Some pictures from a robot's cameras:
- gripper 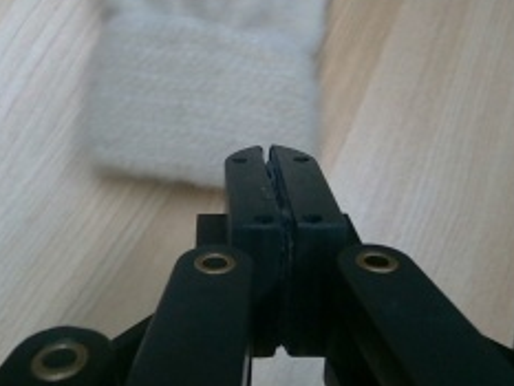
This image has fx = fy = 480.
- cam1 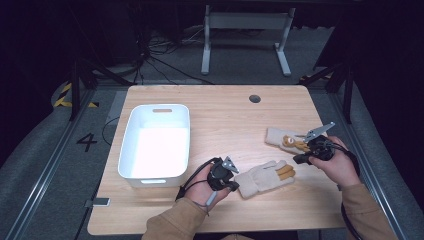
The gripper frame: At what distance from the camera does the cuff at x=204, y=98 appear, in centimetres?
16.7
